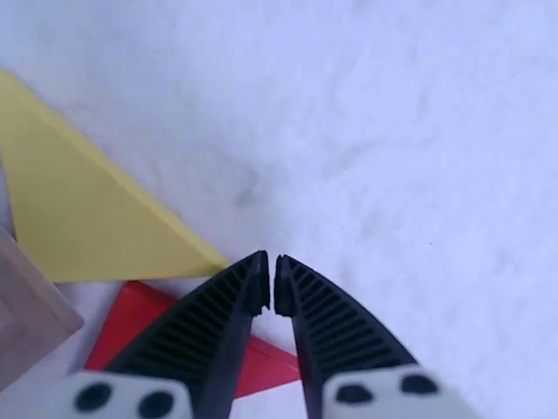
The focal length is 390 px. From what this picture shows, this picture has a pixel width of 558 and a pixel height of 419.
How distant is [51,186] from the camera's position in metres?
0.125

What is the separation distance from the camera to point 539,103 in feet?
0.426

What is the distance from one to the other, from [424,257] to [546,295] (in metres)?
0.046

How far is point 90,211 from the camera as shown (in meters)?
0.126

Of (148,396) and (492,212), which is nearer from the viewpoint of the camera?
(148,396)

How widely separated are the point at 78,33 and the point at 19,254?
0.238 ft

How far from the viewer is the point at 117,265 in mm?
129

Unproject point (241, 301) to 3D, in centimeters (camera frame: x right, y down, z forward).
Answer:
(-1.2, 2.5, 10.5)

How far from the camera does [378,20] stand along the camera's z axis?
126mm

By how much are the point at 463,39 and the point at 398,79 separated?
0.078 feet

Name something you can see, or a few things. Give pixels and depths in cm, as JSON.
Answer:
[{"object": "yellow triangle", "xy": [78, 210], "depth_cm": 12.6}]

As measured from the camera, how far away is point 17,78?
12.7 cm

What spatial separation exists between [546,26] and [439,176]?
5.8 centimetres

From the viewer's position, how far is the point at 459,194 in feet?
0.438

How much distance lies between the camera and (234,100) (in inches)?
5.06

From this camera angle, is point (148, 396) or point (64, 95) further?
point (64, 95)

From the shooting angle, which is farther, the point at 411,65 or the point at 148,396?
the point at 411,65

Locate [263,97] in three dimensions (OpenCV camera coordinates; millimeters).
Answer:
(-8, -37, 128)
